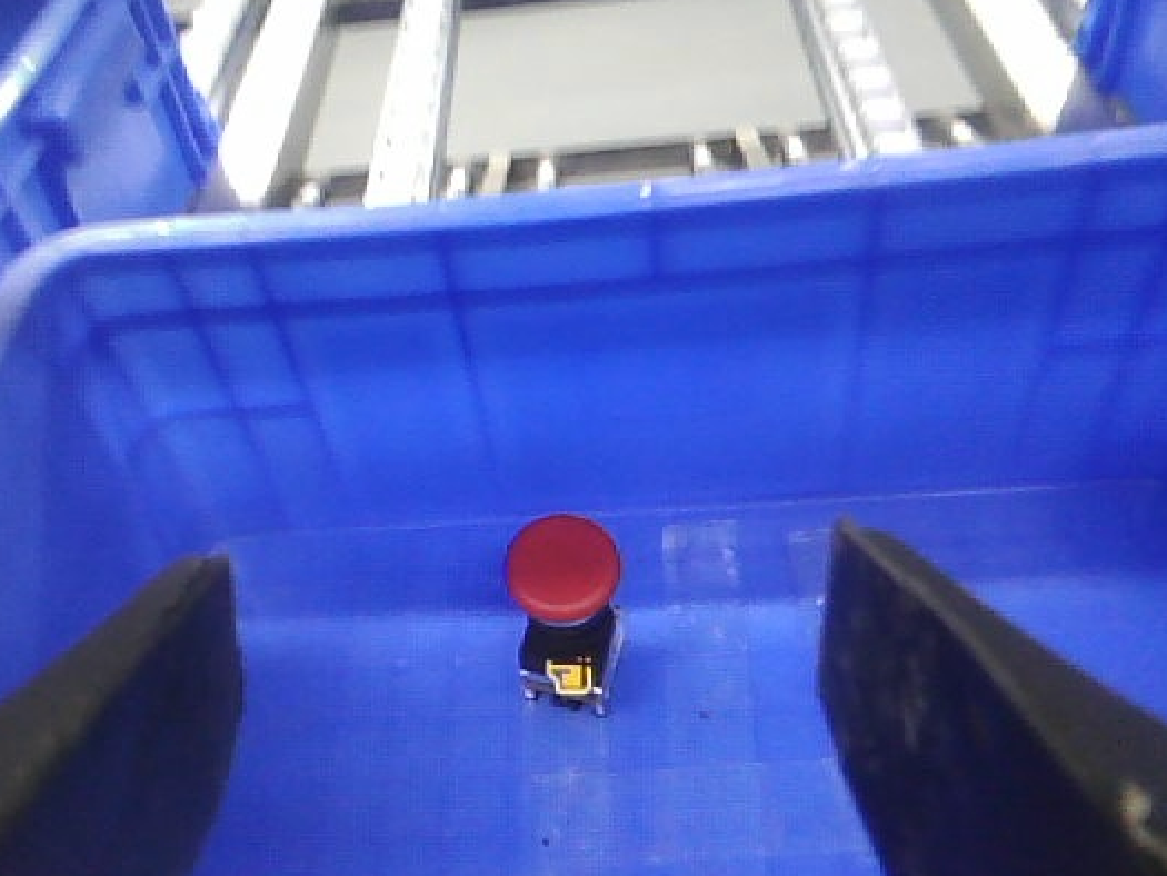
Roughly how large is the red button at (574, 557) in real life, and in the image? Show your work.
Real span ≈ 3.7 cm
Opposite edges: (524, 608), (602, 530)
Span in pixels = √((602 - 524)² + (608 - 530)²) = 110 px
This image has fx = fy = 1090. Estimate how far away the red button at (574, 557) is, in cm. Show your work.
Depth = focal length × real span / span in pixels = 1090 × 3.7 / 110 = 36.7 cm
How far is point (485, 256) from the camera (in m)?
0.36
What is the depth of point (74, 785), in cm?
7.8
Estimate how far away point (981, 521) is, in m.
0.43
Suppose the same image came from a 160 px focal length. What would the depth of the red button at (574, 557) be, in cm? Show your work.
Depth = focal length × real span / span in pixels = 160 × 3.7 / 110 = 5.4 cm
